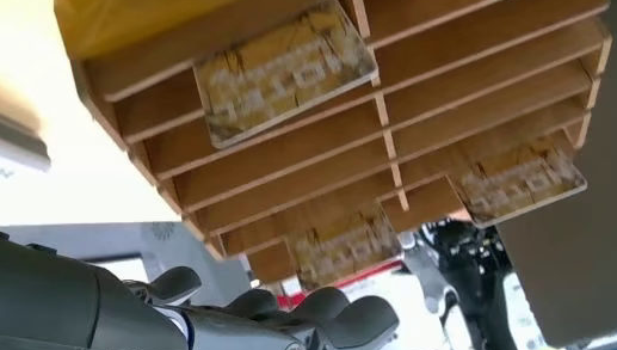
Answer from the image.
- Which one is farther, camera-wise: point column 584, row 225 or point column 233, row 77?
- Point column 584, row 225.
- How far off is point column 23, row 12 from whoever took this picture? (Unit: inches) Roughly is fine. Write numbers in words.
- Eight inches.
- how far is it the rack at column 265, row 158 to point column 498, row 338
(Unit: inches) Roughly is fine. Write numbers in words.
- Eighty inches.
